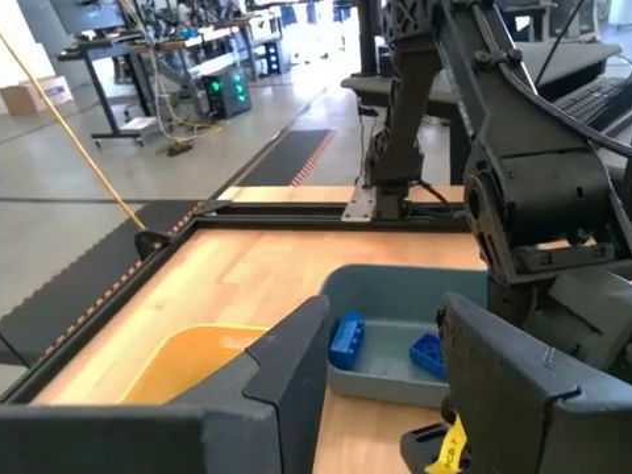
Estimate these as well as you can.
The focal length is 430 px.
Query: is the spot at x=208, y=265 nearer to camera compared to the spot at x=142, y=77
Answer yes or no.
Result: Yes.
Query: Now determine: the spot at x=212, y=129 or the spot at x=298, y=26, which is farther from the camera?
Result: spot at x=298, y=26
Query: Camera-to-spot at x=16, y=134 range? Measure in m. Just the number.
Result: 5.28
Query: How far does the camera sit from the spot at x=298, y=33? Measure in m. Just the number.
Result: 5.56
Query: Estimate depth: the spot at x=622, y=219. Measure in m. Just the number.
Result: 0.22
